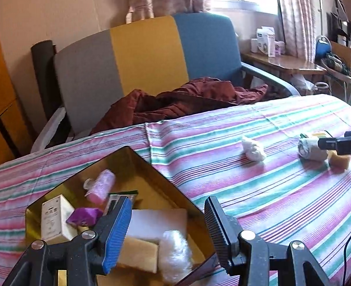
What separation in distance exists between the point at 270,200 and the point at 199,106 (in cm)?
42.3

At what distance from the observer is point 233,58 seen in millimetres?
998

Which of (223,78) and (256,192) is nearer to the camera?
(256,192)

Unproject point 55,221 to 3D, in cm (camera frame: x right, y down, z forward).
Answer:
(-20.1, 13.0, 23.1)

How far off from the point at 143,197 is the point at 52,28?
1.314 meters

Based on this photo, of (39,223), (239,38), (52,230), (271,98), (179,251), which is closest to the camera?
(179,251)

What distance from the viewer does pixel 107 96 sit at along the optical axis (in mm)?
946

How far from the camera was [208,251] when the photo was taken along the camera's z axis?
22.5 cm

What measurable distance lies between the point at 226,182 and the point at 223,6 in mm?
1398

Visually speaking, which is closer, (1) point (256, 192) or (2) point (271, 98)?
(1) point (256, 192)

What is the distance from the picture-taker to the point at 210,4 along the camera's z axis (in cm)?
92.3

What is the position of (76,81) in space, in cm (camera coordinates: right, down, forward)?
(-56.2, -36.4, 88.1)

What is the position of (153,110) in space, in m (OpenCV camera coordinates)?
(-0.083, -0.122, 0.668)

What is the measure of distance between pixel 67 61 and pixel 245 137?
1.016 metres

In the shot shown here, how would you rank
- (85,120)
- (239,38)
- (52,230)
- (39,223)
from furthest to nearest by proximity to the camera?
1. (239,38)
2. (85,120)
3. (39,223)
4. (52,230)

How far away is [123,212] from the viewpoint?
0.096 metres

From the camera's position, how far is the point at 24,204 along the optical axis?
33.2cm

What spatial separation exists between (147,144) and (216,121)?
20.3cm

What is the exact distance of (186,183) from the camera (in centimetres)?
33.5

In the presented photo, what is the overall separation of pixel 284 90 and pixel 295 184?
0.628 meters

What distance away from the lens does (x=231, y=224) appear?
0.263ft

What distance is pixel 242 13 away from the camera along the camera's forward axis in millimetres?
1120
